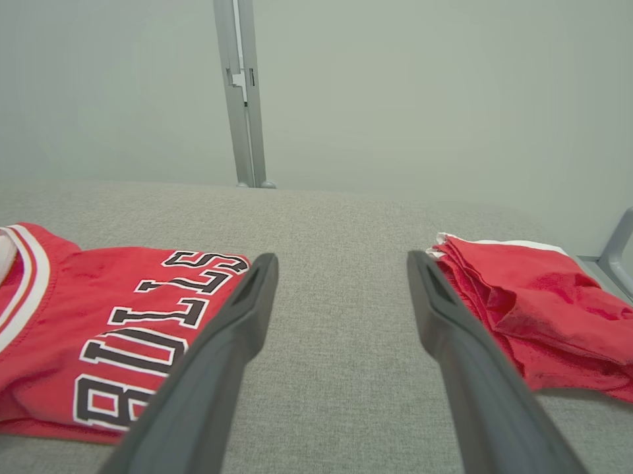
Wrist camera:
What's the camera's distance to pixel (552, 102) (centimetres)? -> Somewhere near 67.3 cm.
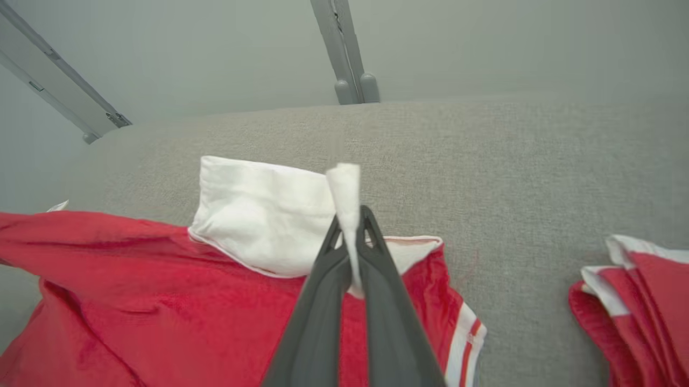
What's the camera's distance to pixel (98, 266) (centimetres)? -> Somewhere near 23.5 cm.
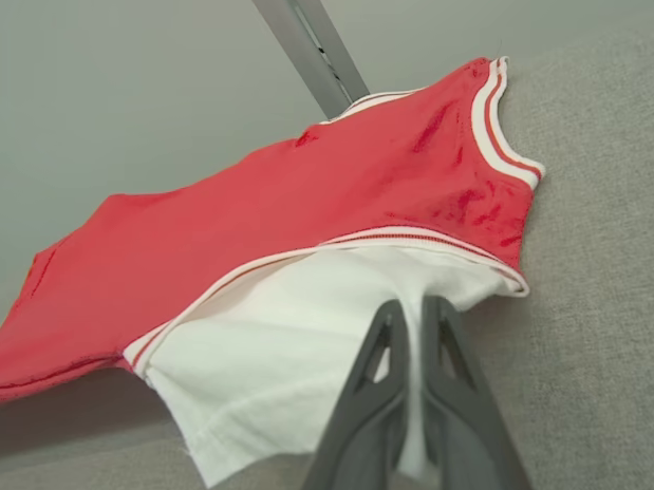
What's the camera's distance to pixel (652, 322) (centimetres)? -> Somewhere near 16.5 cm.
